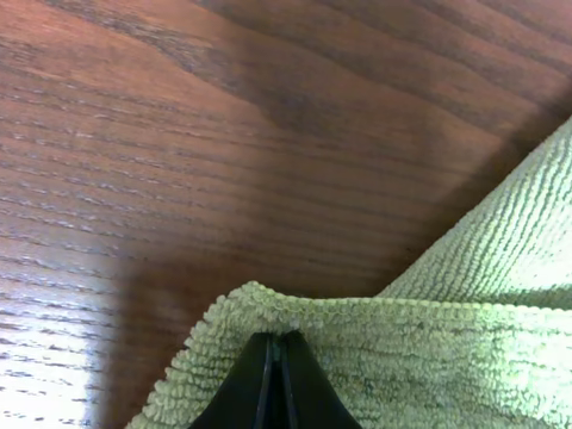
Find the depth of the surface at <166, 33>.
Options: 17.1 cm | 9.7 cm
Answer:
9.7 cm
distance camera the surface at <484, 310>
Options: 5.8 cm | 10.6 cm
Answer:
10.6 cm
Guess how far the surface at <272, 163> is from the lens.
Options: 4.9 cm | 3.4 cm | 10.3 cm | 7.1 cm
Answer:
10.3 cm
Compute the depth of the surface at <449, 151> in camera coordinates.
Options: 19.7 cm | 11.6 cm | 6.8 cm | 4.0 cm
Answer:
11.6 cm
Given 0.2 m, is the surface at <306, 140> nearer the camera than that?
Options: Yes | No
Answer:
Yes
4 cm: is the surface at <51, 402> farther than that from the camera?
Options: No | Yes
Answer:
Yes
